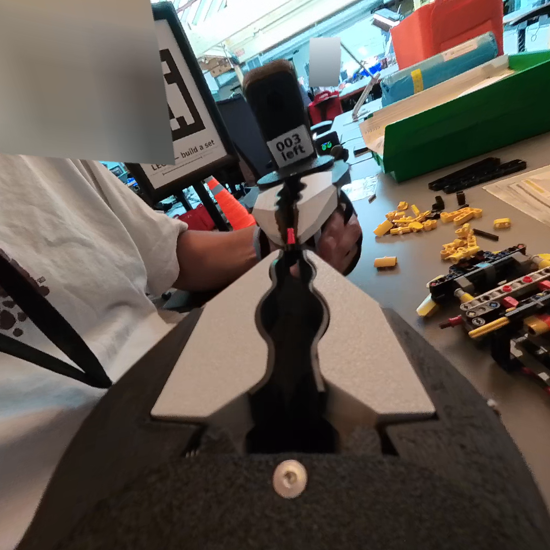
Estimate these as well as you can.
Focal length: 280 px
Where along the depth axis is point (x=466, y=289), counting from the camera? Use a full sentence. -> The range from the camera to point (x=466, y=289) is 0.214 metres.
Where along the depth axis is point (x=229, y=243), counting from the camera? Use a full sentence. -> The range from the camera to point (x=229, y=243) is 0.443 metres.
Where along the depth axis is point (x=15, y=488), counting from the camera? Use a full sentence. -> The range from the camera to point (x=15, y=488) is 0.195 metres.
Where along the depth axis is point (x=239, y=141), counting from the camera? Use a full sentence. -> The range from the camera to point (x=239, y=141) is 1.341 metres.
